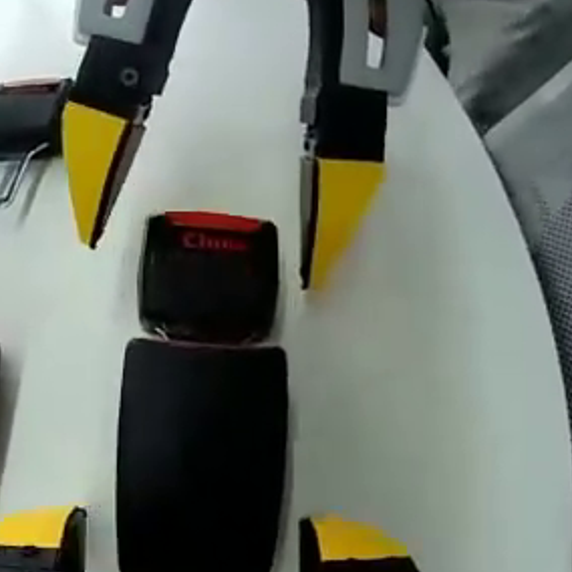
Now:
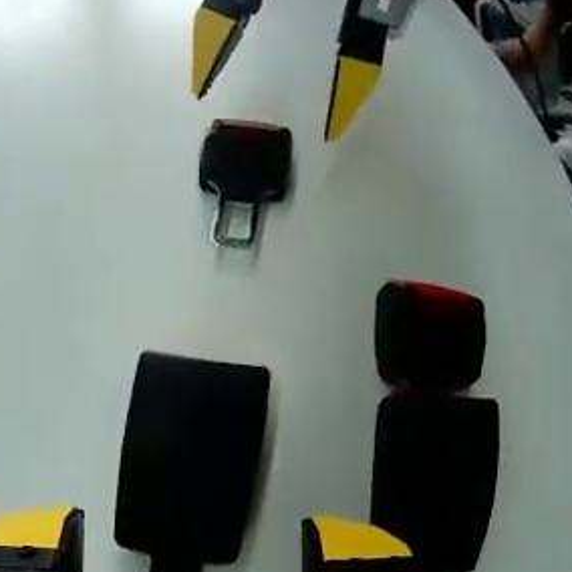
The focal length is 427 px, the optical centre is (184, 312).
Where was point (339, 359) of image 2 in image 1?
[104, 308]
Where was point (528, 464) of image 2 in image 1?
[390, 432]
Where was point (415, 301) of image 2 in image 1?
[179, 228]
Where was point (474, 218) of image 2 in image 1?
hidden
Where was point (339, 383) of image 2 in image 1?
[101, 335]
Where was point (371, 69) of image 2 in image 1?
moved
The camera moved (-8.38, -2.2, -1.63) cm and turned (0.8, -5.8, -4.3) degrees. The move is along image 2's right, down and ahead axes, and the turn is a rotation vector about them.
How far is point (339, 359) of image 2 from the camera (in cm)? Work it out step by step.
In image 1: (104, 308)
Lens distortion: too large to triangulate
Depth ≈ 18.2 cm
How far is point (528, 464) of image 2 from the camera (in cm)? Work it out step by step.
In image 1: (390, 432)
Lens distortion: too large to triangulate
Depth ≈ 15.2 cm
